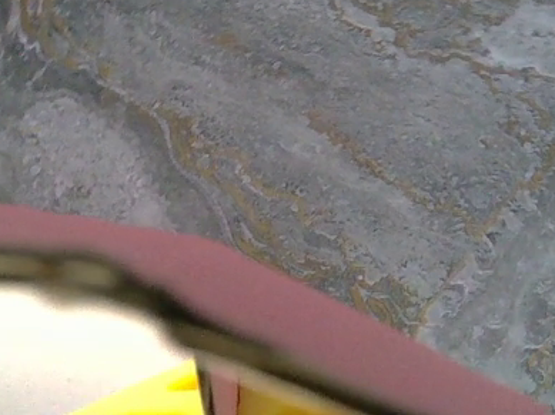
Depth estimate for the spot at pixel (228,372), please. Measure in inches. Close to 3.3 inches.
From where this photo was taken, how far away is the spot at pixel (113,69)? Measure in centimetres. Somewhere near 21.2 centimetres.
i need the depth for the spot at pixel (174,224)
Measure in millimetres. Somewhere near 202 millimetres.
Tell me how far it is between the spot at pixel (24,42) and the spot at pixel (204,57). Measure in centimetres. Roughly 7.5 centimetres in a straight line.
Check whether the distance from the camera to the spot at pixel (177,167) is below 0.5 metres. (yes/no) yes
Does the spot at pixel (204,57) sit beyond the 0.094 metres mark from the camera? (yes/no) yes
